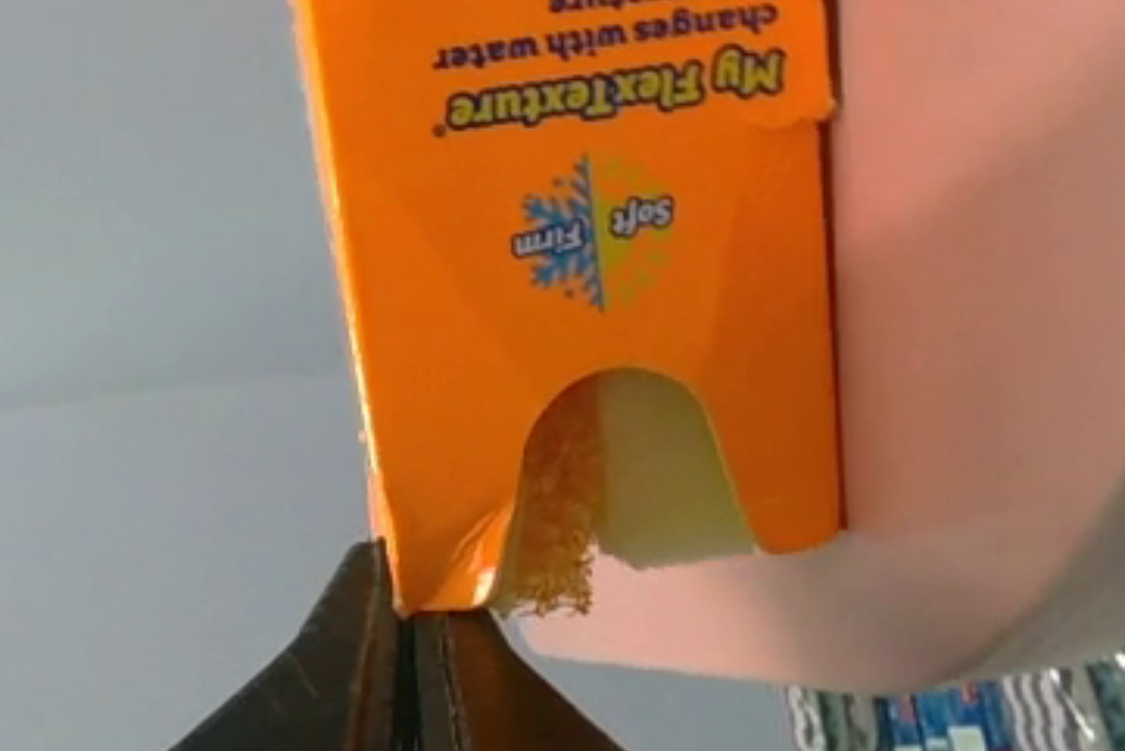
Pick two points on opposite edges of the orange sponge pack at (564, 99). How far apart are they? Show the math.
Actual size: about 4.3 cm
Endpoints: (317, 127), (828, 70)
Size in pixels = sqrt((828 - 317)^2 + (127 - 70)^2) = 514 px
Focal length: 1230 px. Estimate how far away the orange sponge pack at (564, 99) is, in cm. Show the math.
Depth = focal length * actual size / size in pixels = 1230 * 4.3 / 514 = 10.3 cm
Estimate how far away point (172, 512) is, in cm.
110.3
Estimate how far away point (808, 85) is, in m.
0.102
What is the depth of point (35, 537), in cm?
109.1
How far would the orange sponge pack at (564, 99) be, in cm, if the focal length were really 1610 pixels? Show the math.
Depth = focal length * actual size / size in pixels = 1610 * 4.3 / 514 = 13.5 cm
